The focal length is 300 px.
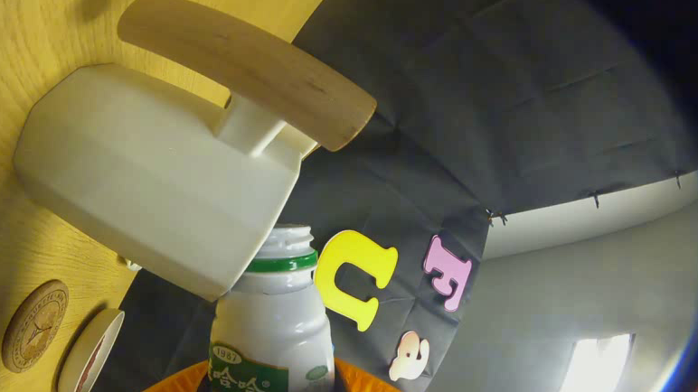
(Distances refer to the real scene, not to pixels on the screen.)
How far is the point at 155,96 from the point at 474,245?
1911mm

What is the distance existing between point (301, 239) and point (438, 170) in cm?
166.6

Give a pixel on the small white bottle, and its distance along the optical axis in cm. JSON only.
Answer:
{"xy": [271, 379], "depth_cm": 8.3}

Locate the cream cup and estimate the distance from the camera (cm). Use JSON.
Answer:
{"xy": [158, 172], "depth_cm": 9.0}

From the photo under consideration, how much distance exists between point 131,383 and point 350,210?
103.7 cm

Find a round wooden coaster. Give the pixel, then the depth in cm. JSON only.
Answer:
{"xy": [35, 325], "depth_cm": 10.2}

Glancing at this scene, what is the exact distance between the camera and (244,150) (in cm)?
10.7

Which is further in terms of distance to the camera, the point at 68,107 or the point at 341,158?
the point at 341,158

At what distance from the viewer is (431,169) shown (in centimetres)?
161.7

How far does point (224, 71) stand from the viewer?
78 millimetres

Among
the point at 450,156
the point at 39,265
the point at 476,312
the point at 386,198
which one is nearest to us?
the point at 39,265

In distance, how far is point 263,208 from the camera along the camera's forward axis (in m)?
0.106

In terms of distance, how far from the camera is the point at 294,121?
0.089 m

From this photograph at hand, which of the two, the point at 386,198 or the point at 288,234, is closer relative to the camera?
the point at 288,234

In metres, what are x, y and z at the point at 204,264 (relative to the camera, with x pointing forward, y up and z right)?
(0.094, -0.027, -0.051)

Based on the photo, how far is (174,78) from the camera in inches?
8.19

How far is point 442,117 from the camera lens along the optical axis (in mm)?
1389

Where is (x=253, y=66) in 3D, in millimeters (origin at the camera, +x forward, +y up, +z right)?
(78, 46, -25)

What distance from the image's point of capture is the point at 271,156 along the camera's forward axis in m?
0.119

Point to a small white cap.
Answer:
(90, 358)

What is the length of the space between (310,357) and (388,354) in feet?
3.795
